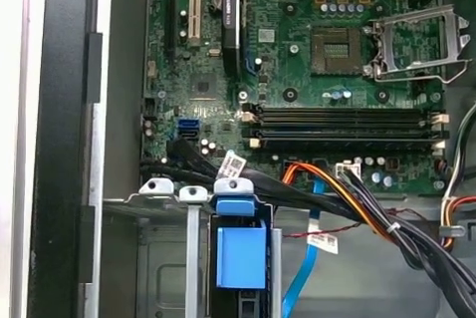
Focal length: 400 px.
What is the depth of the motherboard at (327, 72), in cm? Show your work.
Actual size: about 23.2 cm
Endpoints: (145, 67), (437, 76)
Size in the image = sqrt((437 - 145)^2 + (76 - 67)^2) = 292 px
Depth = focal length * actual size / size in the image = 400 * 23.2 / 292 = 31.8 cm
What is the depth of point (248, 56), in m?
0.315
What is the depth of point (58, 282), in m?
0.157
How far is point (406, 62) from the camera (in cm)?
32.2
